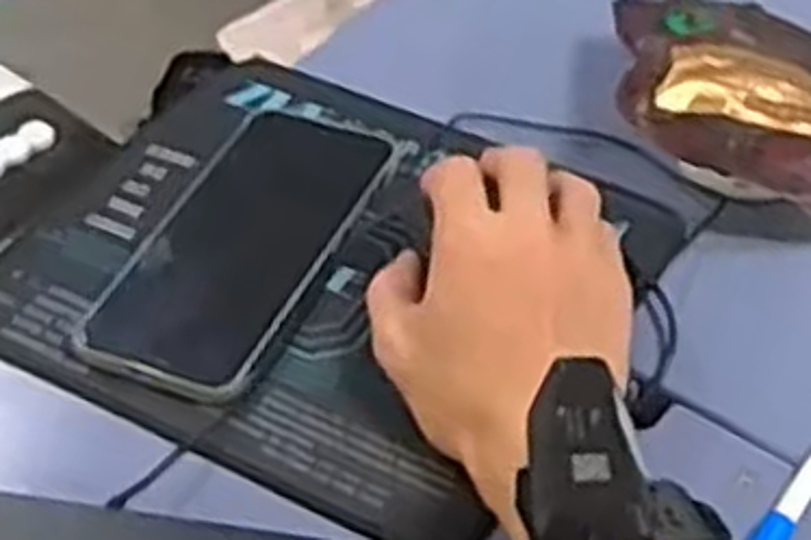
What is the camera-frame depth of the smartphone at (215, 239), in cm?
59.9
